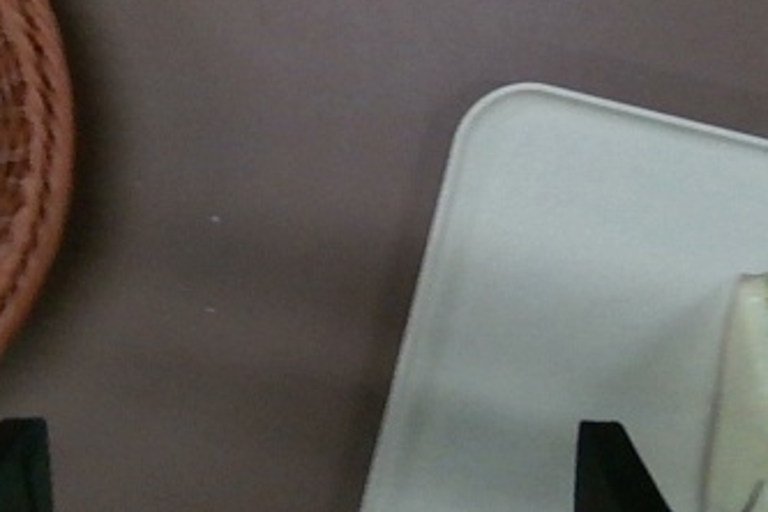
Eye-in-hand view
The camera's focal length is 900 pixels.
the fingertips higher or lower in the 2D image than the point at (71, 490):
higher
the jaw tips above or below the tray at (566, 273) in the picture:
below
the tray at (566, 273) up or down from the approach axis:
down
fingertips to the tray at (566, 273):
25.8cm
